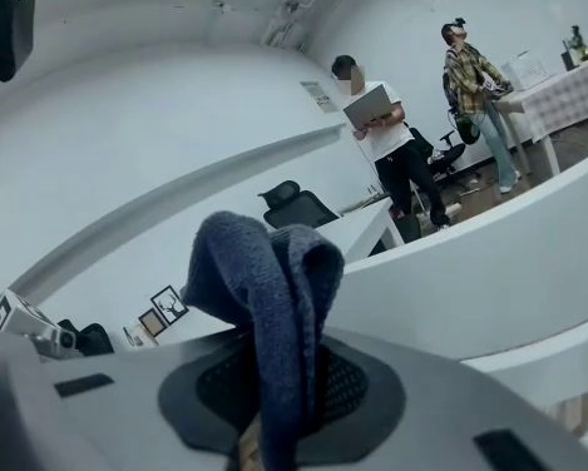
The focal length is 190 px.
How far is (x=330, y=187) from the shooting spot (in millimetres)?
1930

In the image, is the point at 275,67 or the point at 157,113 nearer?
the point at 157,113

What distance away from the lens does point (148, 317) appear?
0.916m

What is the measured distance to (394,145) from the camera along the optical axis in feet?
4.003

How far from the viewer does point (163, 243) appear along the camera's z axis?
1.067 meters

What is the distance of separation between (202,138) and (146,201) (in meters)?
0.597

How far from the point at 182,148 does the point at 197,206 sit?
418 millimetres

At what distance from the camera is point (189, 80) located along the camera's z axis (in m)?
1.251

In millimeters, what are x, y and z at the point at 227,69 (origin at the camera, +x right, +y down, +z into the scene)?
(-661, -1661, 1479)

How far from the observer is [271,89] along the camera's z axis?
170.0 cm

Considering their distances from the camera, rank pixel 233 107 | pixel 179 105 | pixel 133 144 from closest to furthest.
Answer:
pixel 133 144 < pixel 179 105 < pixel 233 107

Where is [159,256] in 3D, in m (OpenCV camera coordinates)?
(-0.835, 0.130, 1.039)

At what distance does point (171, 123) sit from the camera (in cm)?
111.6

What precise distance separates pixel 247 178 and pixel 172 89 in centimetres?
100.5

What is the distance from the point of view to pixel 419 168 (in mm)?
1217

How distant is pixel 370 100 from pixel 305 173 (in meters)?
0.939

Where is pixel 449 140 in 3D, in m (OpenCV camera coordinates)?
(1.874, -1.138, 1.776)

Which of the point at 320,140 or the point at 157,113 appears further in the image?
the point at 320,140

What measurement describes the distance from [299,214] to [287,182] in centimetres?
28.2

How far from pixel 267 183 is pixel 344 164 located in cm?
109.9

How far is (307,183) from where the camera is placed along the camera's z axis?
1.787 meters

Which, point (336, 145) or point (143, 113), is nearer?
point (143, 113)

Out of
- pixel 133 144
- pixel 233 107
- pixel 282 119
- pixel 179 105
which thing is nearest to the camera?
pixel 133 144
